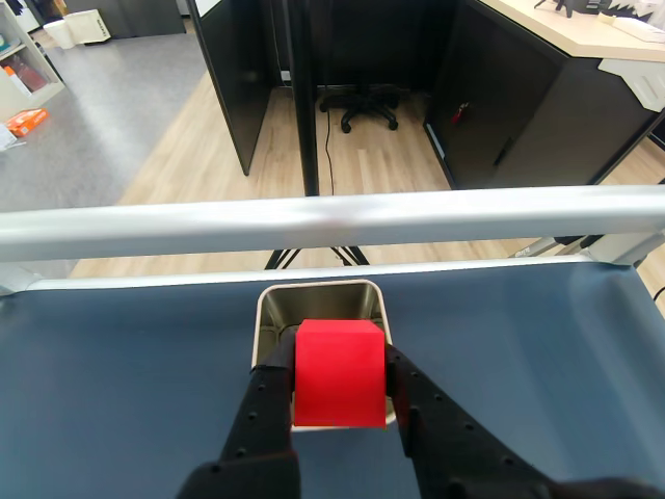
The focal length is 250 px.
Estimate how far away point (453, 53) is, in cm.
140.3
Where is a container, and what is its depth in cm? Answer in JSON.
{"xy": [323, 297], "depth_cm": 18.6}
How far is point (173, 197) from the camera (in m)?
1.615
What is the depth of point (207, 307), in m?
0.260
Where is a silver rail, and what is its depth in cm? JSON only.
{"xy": [313, 218], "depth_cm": 20.8}
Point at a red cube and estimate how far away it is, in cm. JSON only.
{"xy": [338, 372], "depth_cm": 11.1}
